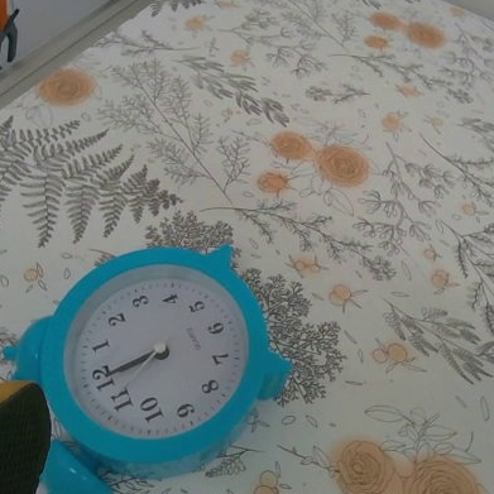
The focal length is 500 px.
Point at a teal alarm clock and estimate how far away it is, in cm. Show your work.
Location: (153, 363)
Edge pixels: (99, 266), (178, 473)
Size in pixels = sqrt((178 - 99)^2 + (473 - 266)^2) = 222 px
True size: about 10.5 cm
Depth = focal length * true size / size in pixels = 500 * 10.5 / 222 = 23.6 cm
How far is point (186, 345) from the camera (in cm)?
25.1
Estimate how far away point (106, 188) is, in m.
0.33
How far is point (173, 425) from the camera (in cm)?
22.8
